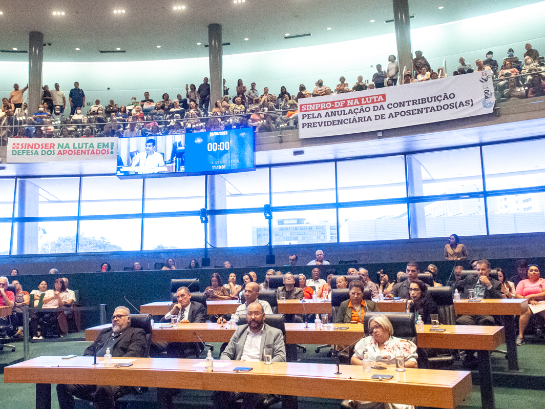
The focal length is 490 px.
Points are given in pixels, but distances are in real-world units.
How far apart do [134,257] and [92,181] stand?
2.95m

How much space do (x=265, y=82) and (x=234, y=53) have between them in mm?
1688

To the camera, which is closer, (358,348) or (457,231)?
(358,348)

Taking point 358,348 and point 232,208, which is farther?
point 232,208

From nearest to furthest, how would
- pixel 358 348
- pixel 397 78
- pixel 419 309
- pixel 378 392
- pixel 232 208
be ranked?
pixel 378 392, pixel 358 348, pixel 419 309, pixel 397 78, pixel 232 208

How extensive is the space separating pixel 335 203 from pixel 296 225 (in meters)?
1.37

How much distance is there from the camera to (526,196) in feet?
42.6

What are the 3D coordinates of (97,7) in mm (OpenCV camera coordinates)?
(-5444, -6114, 15319)

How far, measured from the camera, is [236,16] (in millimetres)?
16008

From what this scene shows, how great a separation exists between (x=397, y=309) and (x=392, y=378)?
4.00 m

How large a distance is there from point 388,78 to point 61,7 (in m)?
10.2

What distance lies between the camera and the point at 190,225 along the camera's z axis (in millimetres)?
16027

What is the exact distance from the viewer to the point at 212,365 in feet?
13.5

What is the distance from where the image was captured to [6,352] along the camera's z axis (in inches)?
350

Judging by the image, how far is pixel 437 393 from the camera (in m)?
3.16

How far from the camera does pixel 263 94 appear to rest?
1517cm

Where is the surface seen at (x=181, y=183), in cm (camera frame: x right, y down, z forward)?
(-300, -68, 1623)

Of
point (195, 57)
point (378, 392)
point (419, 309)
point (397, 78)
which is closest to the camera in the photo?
point (378, 392)

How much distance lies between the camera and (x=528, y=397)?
17.4 feet

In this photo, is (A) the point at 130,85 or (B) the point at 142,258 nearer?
(B) the point at 142,258

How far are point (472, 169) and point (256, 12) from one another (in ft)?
27.2

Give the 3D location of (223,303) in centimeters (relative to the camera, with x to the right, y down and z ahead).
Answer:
(-83, 169, 839)

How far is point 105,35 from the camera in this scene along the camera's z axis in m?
17.2
